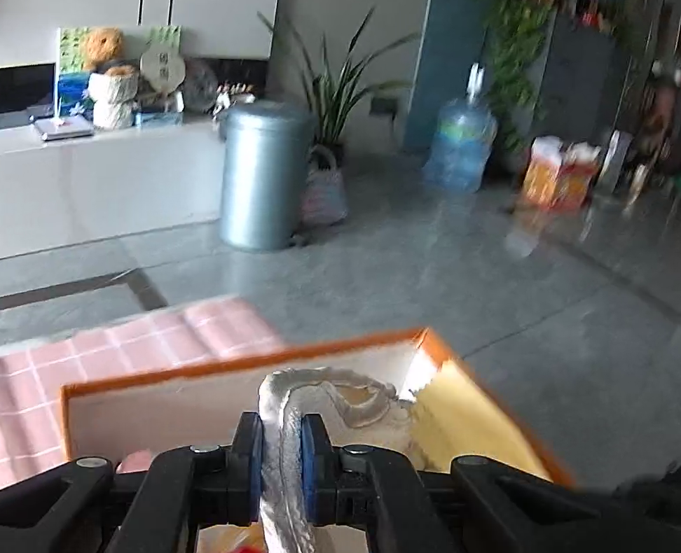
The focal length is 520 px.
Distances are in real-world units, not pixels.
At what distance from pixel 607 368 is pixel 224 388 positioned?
1.348m

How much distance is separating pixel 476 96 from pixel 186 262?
1604 mm

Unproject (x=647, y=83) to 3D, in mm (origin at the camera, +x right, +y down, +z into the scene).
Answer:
(2822, -1766, 3928)

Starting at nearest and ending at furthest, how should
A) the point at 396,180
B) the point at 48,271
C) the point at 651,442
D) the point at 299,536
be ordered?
the point at 299,536 < the point at 651,442 < the point at 48,271 < the point at 396,180

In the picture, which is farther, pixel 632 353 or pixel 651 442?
pixel 632 353

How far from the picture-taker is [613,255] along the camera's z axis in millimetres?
2113

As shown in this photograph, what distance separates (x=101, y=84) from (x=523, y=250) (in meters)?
1.553

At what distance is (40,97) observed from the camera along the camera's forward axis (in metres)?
1.313

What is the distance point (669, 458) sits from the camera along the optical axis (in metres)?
1.032

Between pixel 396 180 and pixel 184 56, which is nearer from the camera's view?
pixel 184 56

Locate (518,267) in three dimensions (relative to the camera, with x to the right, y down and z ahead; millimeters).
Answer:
(627, -35, 1761)

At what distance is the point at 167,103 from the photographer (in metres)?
1.452

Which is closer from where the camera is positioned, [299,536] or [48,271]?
[299,536]

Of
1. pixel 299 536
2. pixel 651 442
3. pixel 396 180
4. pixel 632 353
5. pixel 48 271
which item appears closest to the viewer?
pixel 299 536

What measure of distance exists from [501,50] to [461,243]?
1160 millimetres

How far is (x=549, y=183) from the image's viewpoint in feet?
8.031

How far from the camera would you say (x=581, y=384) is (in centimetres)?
122.2

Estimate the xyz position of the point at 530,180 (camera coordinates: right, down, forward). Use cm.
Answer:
(97.6, -49.6, 252.7)

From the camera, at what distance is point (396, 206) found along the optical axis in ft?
6.652

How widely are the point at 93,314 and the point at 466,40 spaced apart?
6.823 ft

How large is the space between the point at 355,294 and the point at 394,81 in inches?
47.87

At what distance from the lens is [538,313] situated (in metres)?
1.503

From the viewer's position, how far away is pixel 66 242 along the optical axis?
4.335 ft
